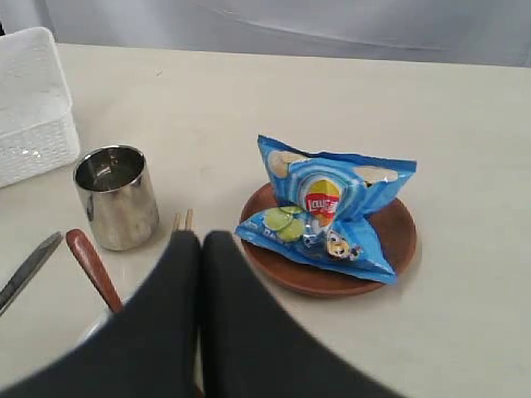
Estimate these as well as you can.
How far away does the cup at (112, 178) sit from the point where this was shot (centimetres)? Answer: 52.3 centimetres.
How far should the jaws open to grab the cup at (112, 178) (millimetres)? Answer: 63 millimetres.
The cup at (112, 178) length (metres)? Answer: 0.098 metres.
